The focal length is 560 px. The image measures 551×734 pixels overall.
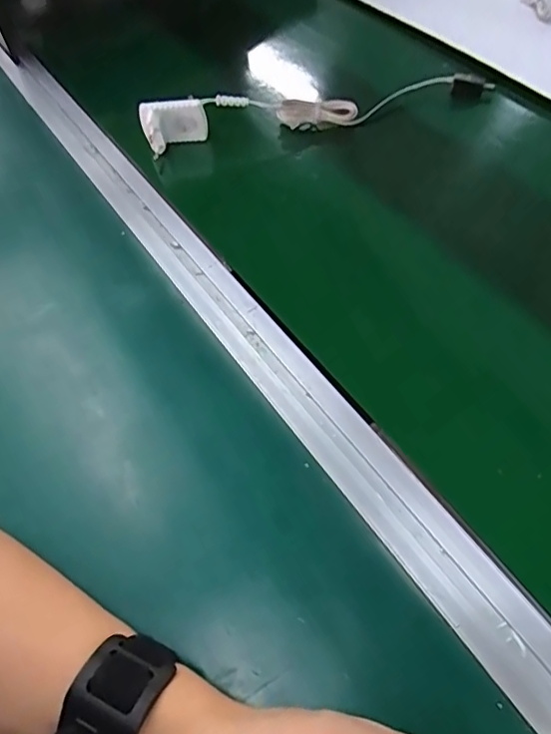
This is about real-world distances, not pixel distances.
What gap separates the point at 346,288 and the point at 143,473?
527 millimetres

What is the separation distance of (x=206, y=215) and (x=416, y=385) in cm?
47.8

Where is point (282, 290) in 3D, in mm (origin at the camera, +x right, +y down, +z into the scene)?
(10, -105, 765)

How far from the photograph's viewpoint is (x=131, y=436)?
1.165ft

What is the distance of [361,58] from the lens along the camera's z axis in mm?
834

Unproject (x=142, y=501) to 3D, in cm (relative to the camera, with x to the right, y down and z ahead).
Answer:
(-8.0, 8.1, 33.6)

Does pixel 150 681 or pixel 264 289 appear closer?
pixel 150 681

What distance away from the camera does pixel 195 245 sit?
45.7cm

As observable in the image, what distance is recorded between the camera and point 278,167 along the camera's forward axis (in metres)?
0.588

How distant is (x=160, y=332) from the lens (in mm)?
406

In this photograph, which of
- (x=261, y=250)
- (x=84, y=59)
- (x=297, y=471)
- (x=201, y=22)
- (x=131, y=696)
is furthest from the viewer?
(x=201, y=22)

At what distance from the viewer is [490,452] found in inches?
37.41

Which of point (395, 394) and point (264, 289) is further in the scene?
point (395, 394)

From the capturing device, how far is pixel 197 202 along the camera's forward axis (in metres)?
0.607

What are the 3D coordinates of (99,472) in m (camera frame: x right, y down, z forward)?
(-0.110, 0.066, 0.347)

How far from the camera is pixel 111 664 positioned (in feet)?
0.771

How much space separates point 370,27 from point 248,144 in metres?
0.379

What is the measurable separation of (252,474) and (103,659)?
0.130 metres

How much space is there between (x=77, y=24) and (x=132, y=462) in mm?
753

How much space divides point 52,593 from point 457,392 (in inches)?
30.86

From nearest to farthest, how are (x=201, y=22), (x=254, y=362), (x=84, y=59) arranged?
(x=254, y=362) → (x=84, y=59) → (x=201, y=22)

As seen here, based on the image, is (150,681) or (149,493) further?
(149,493)

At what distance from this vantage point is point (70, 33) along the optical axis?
0.823 m
